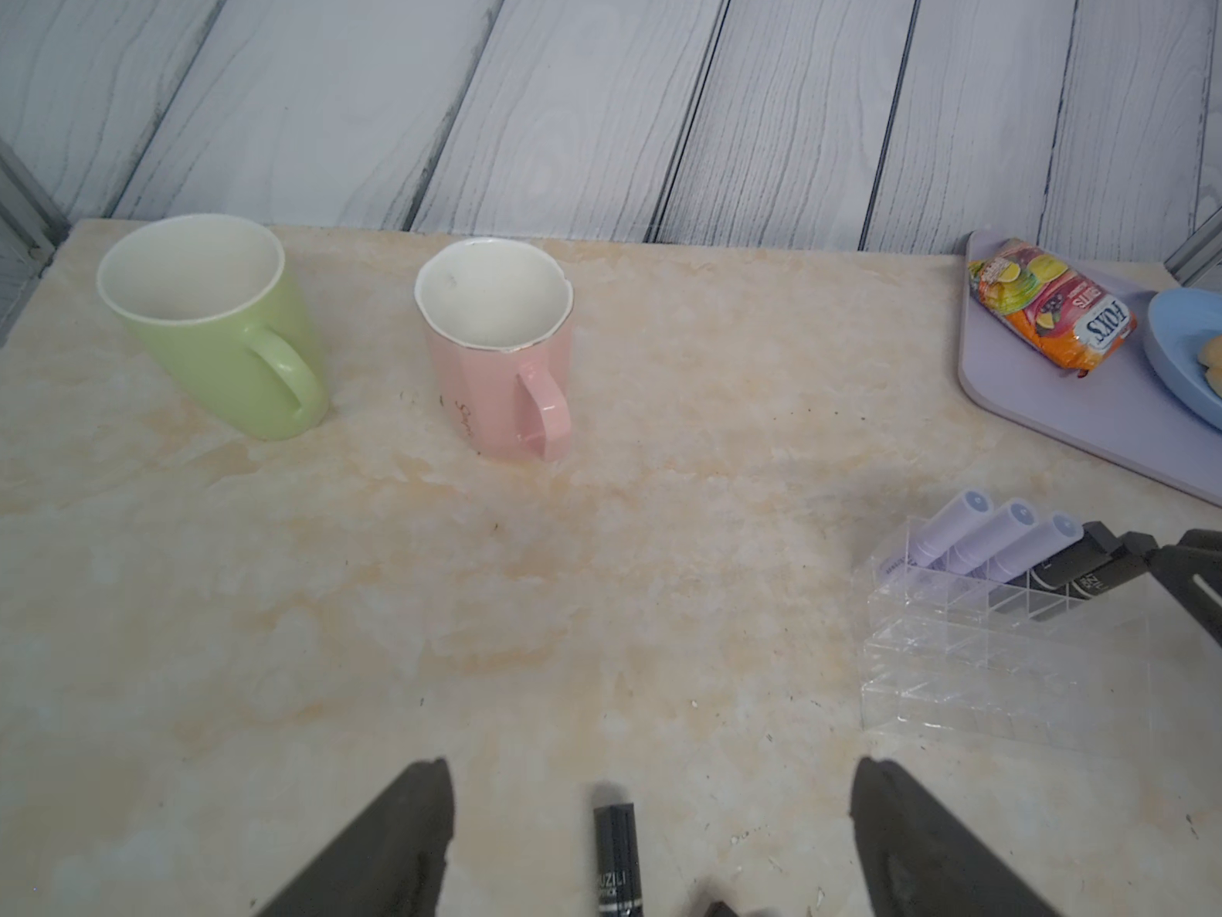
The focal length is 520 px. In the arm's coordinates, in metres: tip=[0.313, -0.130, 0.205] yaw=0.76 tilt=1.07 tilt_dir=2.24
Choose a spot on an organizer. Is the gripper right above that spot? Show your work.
Organizer: at (982, 657)
Spot straight below the gripper: (572, 823)
Offset right in the image: about 0.249 m
Offset up in the image: about 0.083 m
Image right, in the arm's axes = (cos(yaw), sin(yaw)) = (cos(0.76), sin(0.76)) = (0.725, 0.689)
Image up, in the arm's axes = (-sin(yaw), cos(yaw)) = (-0.689, 0.725)
Move = offset right * image right + offset up * image up = 0.249 * (0.725, 0.689) + 0.083 * (-0.689, 0.725) = (0.123, 0.232) m
New position = tip + move = (0.313, -0.130) + (0.123, 0.232) = (0.436, 0.102) m
Distance to move = sqrt(0.123^2 + 0.232^2) = 0.263 m
Lined up (within 0.02 m)? 0.263 >= 0.02, so no
